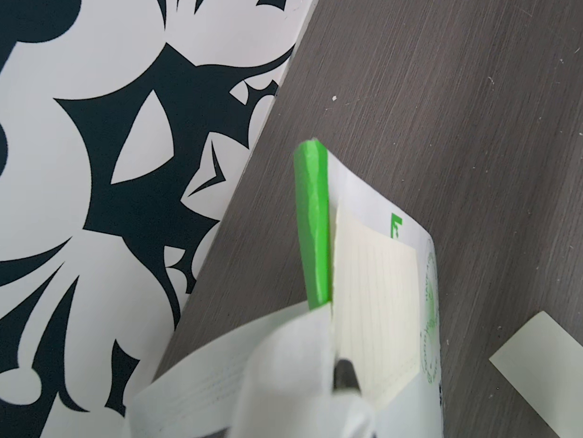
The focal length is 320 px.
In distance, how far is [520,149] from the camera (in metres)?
0.33

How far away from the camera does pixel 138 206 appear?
1.419 ft

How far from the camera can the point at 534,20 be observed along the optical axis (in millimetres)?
344

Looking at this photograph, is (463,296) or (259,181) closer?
(463,296)

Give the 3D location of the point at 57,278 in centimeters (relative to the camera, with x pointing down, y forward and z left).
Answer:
(6.1, 38.8, 25.9)

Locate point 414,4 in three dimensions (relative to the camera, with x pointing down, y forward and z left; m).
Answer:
(-0.289, 0.428, -0.177)

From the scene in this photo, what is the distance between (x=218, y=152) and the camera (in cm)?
49.7

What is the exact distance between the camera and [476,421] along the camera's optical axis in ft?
1.00

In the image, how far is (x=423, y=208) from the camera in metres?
0.37

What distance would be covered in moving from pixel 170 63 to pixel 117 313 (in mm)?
312

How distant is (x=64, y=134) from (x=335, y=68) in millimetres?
352

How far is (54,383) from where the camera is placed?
42.0cm

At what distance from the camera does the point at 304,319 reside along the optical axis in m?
0.08

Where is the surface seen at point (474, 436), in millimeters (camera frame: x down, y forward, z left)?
(197, 304, -179)

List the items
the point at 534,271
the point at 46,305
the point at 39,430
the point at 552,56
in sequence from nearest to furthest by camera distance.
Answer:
1. the point at 534,271
2. the point at 552,56
3. the point at 46,305
4. the point at 39,430

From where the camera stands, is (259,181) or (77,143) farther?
(259,181)

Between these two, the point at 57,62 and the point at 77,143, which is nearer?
the point at 57,62

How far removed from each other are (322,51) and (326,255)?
1.570 ft

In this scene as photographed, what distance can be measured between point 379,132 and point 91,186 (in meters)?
0.35

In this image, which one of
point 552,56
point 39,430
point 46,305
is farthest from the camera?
point 39,430

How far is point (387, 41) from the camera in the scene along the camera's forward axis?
0.44 meters

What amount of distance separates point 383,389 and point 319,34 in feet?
1.66

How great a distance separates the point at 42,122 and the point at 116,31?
116 mm
